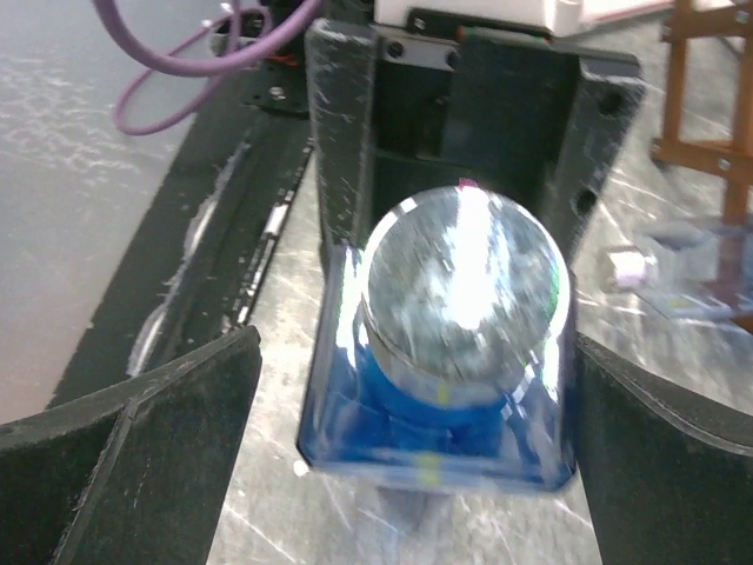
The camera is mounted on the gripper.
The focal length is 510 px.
(1) Please report the left/right offset of the bottle located at (708, 270) from the gripper. Give it in centimeters. Roughly is fine. Number only. Positive means left.
Solution: -20
(2) Range to the bottle located at (708, 270), in centimeters? Roughly is fine. Number only.
Solution: 34
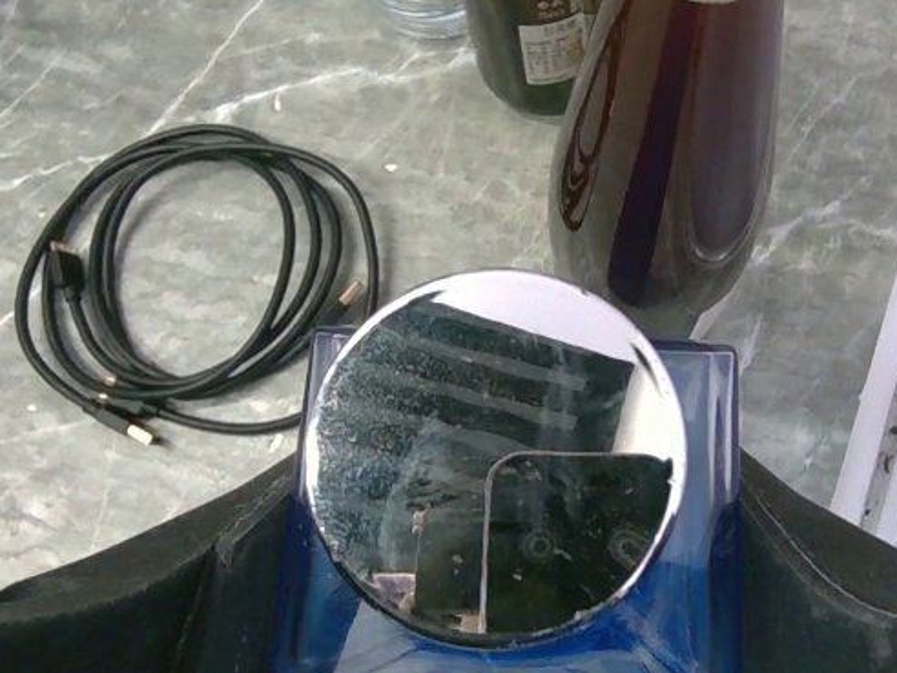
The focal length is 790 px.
(3) Please report the left/right offset of the bottle located at (660, 166) from the gripper. Give it in centimeters. Roughly is fine. Number only. Use signs: + is left.
Solution: -3
(4) Range to the bottle located at (660, 166), in centimeters? Roughly is fine. Number only.
Solution: 21
